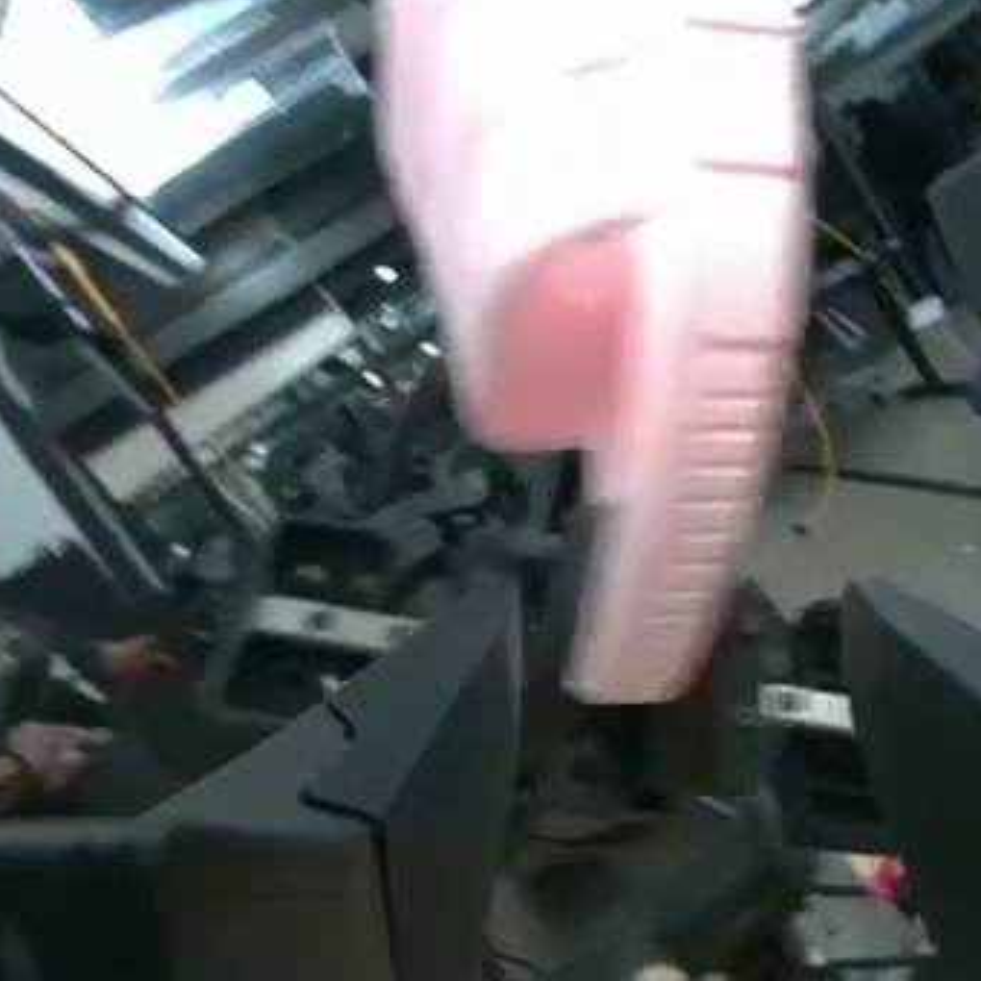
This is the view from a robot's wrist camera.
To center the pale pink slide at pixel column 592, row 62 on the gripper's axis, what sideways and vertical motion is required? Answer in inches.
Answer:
Left by 0.6 in, up by 2.4 in.
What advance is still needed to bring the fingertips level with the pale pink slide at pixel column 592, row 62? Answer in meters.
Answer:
0.063 m.
